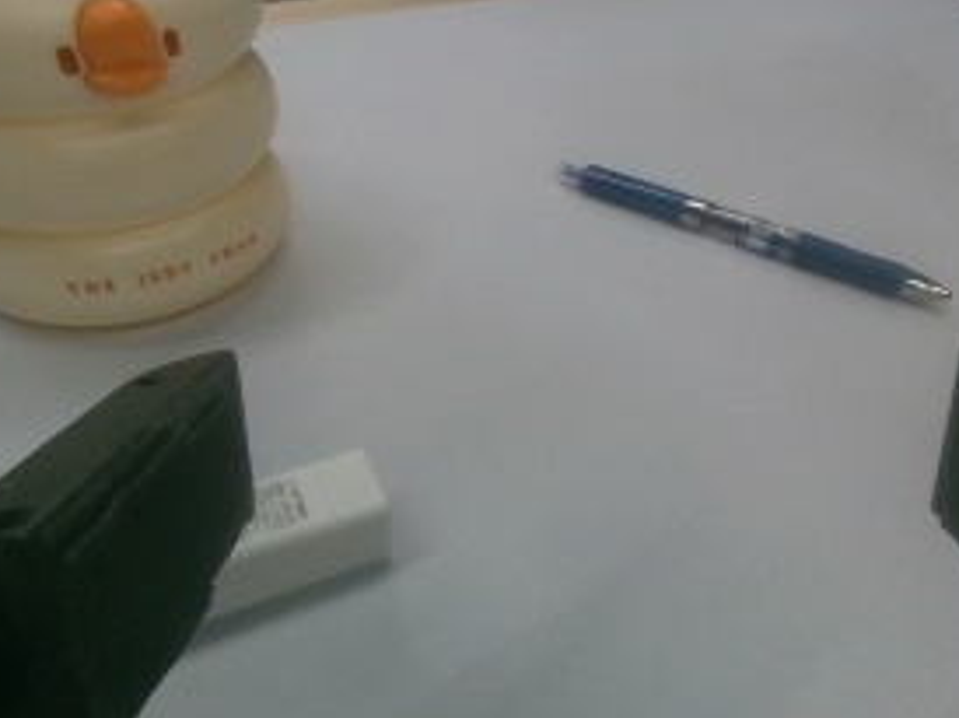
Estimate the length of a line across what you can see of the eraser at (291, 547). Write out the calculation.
Real size ≈ 2.6 cm
Opposite edges: (267, 477), (305, 587)
Size in the image = √((305 − 267)² + (587 − 477)²) = 116 px
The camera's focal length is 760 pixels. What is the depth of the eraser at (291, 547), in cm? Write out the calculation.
Depth = focal length × real size ÷ size in the image = 760 × 2.6 ÷ 116 = 17.0 cm
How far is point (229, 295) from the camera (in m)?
0.241
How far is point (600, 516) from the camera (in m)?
0.188
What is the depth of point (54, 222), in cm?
19.4
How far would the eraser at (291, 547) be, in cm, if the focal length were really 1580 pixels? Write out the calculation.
Depth = focal length × real size ÷ size in the image = 1580 × 2.6 ÷ 116 = 35.4 cm
